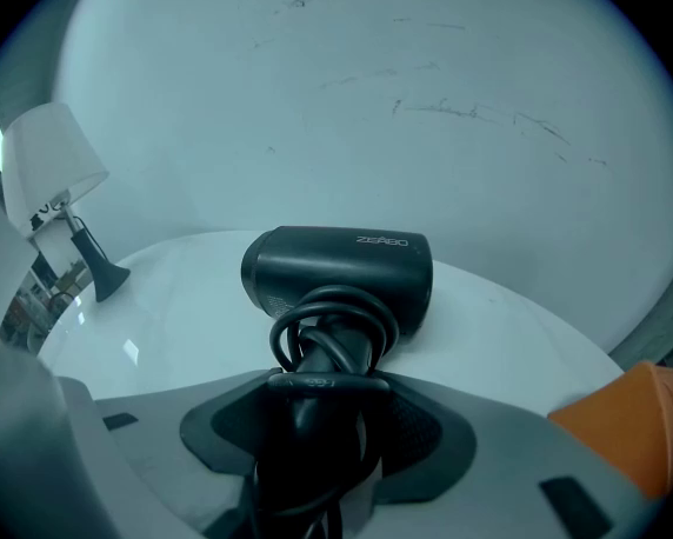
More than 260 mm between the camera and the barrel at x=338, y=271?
Nope
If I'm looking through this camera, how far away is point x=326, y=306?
94 mm
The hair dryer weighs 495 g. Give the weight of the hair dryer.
495 g
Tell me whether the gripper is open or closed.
Partly closed, around a handle
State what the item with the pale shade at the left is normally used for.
It is normally used to light up a room or table.
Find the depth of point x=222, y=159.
233 mm
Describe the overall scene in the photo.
A black hair dryer with its cord wrapped around the handle is held by a grey gripper above a round white table. A small lamp with a white shade stands at the left, and an orange object is partly visible at the right. Behind the table is a pale wall with dark scuff marks.
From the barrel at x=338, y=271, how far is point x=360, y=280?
15 mm
